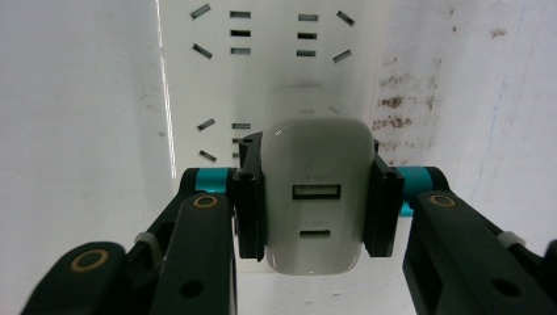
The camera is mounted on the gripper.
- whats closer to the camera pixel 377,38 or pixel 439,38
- pixel 377,38
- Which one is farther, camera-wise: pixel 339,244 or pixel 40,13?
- pixel 40,13
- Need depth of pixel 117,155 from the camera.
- 148 mm
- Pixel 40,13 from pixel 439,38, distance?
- 185 mm
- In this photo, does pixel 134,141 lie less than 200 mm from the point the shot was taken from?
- yep
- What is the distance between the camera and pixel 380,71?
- 143 mm
